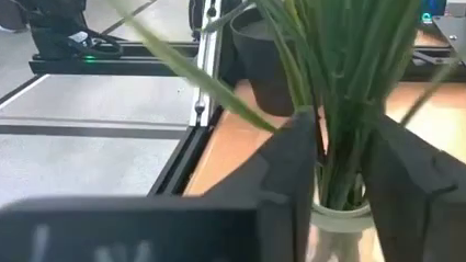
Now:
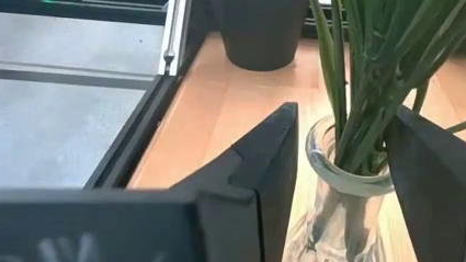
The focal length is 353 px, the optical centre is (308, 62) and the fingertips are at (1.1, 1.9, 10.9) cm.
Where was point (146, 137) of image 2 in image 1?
[180, 186]
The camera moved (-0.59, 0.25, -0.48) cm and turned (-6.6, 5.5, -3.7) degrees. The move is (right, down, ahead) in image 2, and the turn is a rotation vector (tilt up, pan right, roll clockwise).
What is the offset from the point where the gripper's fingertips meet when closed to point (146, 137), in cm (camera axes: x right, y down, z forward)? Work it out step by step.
In image 1: (180, 186)
Lens distortion: small
Without the rotation = (180, 186) rotated by (6.6, -5.5, 3.7) degrees = (138, 136)
Shift in x = 138 - 146 = -8 px, too small to triangulate
Depth by eye: about 30.0 cm
Right of the camera = (x - centre x) * depth / focal length = (146 - 308) * 30.0 / 353 = -13.8 cm
Down from the camera = (y - centre y) * depth / focal length = (137 - 62) * 30.0 / 353 = 6.4 cm
From the fingertips = (right, down, depth) - fingertips = (-13.8, 6.4, 30.0) - (1.1, 1.9, 10.9) = (-14.9, 4.5, 19.1) cm
Between the fingers? no
